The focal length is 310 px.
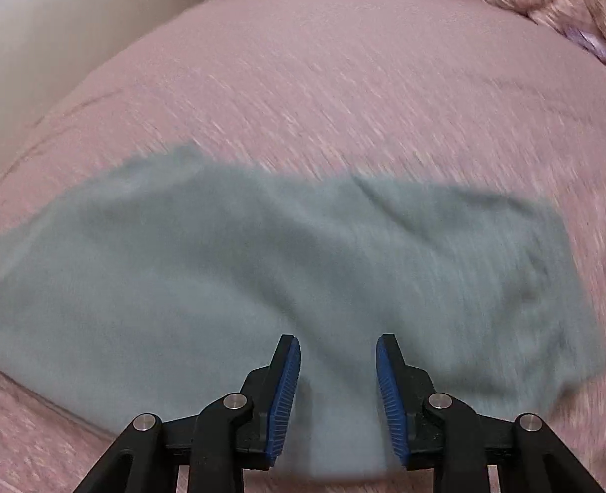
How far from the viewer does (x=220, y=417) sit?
7.2cm

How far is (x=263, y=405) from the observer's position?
0.258 ft

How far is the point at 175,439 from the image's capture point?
0.221 feet

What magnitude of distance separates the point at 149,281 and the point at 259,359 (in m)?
0.086

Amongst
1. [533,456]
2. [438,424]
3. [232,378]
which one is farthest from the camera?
[232,378]

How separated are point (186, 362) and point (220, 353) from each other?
20 mm

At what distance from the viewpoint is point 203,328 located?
5.88 inches

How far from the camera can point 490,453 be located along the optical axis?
0.054 meters

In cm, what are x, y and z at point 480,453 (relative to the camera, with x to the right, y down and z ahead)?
(4.0, 4.8, 4.9)

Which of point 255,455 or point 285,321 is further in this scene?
point 285,321

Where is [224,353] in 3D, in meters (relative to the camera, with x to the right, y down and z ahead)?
(-0.040, 0.053, 0.142)

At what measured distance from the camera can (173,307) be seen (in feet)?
0.514

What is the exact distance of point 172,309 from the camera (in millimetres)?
156

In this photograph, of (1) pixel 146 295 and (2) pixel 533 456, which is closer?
(2) pixel 533 456

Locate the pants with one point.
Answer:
(250, 269)

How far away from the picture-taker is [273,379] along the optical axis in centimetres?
9.1

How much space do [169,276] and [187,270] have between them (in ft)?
0.042

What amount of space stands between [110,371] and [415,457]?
0.553 feet
